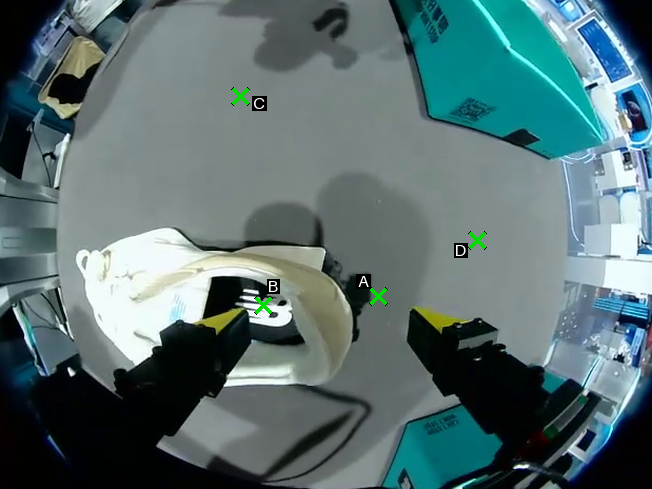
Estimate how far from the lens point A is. 212 millimetres
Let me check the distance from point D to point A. 137 millimetres
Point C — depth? 192 millimetres
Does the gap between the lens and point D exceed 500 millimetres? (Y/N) N
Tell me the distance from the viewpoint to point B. 167 millimetres
